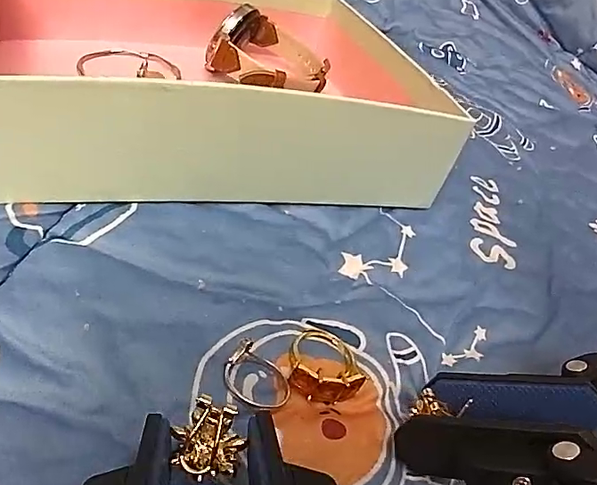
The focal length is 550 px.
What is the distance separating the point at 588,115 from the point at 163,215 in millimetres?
468

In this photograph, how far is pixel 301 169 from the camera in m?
0.206

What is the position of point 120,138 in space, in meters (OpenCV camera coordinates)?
(-0.057, -0.034, 0.168)

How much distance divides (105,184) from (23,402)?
0.085m

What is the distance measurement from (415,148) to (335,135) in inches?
1.54

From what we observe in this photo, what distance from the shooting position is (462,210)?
256mm

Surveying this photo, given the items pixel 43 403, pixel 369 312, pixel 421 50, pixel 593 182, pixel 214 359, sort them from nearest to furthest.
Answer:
1. pixel 43 403
2. pixel 214 359
3. pixel 369 312
4. pixel 593 182
5. pixel 421 50

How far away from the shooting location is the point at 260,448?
0.336 ft

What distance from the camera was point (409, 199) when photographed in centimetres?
23.9

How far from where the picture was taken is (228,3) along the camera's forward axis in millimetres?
294

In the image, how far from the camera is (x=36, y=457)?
108mm

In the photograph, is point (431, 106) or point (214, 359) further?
point (431, 106)

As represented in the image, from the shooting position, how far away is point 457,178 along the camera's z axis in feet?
0.915

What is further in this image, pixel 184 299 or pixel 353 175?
pixel 353 175

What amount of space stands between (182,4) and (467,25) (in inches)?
11.83

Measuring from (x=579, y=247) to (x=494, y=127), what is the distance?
0.358 ft

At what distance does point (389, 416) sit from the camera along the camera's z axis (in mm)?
155

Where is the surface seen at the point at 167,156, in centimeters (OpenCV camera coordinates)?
(-4.4, -3.0, 18.0)

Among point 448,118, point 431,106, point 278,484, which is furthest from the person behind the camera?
point 431,106

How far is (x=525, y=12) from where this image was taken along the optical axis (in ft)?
1.669

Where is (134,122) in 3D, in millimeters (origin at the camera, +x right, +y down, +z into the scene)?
(-51, -39, 166)

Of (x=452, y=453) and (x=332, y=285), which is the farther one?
(x=332, y=285)

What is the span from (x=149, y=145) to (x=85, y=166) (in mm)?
22
